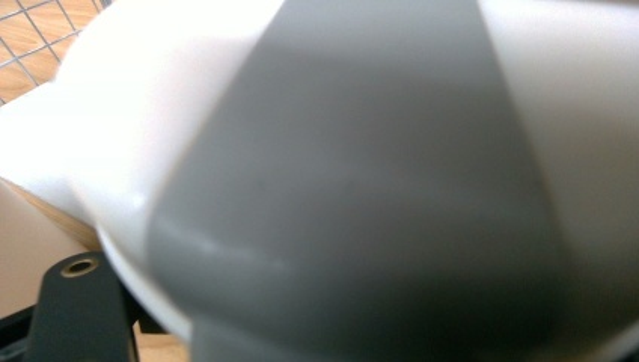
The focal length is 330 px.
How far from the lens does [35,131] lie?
0.724 feet

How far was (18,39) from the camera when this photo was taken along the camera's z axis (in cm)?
34.6

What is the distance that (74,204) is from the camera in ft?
0.584

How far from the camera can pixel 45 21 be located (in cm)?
36.9

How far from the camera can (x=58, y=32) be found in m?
0.350
